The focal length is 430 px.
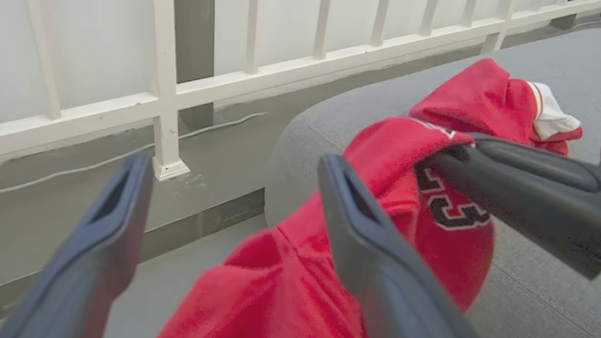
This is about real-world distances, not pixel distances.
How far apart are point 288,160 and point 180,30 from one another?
20.10 inches

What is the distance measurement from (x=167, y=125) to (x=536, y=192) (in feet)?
2.440

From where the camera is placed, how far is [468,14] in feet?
4.292

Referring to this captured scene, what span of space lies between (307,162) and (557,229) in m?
0.473

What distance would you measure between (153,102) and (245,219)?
311 millimetres

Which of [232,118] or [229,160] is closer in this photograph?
[229,160]

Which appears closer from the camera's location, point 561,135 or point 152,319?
point 561,135

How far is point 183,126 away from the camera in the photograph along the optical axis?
1.034 metres

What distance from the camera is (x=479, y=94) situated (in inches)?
18.80

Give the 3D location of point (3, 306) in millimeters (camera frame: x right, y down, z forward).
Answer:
(-468, 223, 610)

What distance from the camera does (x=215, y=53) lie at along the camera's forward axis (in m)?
1.037

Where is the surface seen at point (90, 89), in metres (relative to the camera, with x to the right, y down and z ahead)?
(-0.488, -0.187, 0.917)

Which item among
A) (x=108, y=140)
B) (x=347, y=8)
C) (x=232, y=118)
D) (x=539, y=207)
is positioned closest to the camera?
(x=539, y=207)

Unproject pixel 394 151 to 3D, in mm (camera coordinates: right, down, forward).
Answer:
(32, -7, 155)

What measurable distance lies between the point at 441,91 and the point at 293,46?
0.755m

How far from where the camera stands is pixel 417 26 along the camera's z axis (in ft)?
4.290

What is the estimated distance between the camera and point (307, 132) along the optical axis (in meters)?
0.632

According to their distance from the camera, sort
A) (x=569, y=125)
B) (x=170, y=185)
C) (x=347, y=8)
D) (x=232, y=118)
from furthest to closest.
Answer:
(x=347, y=8) → (x=232, y=118) → (x=170, y=185) → (x=569, y=125)

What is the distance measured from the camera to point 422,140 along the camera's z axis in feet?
0.510

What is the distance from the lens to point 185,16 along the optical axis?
930mm

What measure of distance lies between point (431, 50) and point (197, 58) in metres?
0.730

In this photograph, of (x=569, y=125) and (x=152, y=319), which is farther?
(x=152, y=319)

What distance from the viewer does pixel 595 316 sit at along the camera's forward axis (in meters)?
0.423
